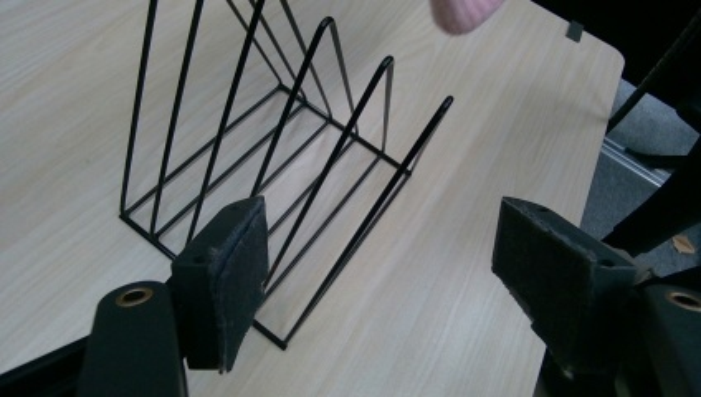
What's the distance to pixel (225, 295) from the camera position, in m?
0.065 metres
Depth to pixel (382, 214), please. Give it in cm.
32.3 centimetres
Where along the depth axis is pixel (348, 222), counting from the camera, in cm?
31.4 centimetres
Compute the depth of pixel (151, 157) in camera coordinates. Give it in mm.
305 millimetres
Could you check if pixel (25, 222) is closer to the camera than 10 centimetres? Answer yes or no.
no
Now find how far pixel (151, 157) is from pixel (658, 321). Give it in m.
0.336 metres
